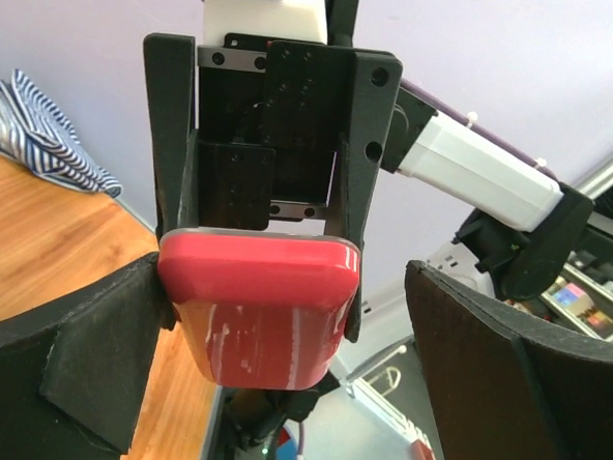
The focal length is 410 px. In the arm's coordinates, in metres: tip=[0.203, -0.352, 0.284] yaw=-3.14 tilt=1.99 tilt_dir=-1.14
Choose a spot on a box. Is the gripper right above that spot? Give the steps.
Box: at (261, 310)
Going straight down, the gripper lands at: (200, 346)
Error right in the image ≈ -0.002 m
Error up in the image ≈ -0.026 m (measured parallel to the ground, though from here the point appears above the landing spot)
Image right, in the arm's axes = (cos(yaw), sin(yaw)) = (cos(-3.14), sin(-3.14)) = (-1.000, -0.002)
Image up, in the arm's axes = (-sin(yaw), cos(yaw)) = (0.002, -1.000)
Move = error right · image right + error up · image up = -0.002 · (-1.000, -0.002) + (-0.026) · (0.002, -1.000) = (0.002, 0.026) m
New position = tip + move = (0.203, -0.352) + (0.002, 0.026) = (0.205, -0.326) m
Length of the move = √(0.002² + 0.026²) = 0.026 m
Lined up (within 0.02 m)? 0.026 ≥ 0.02, so no
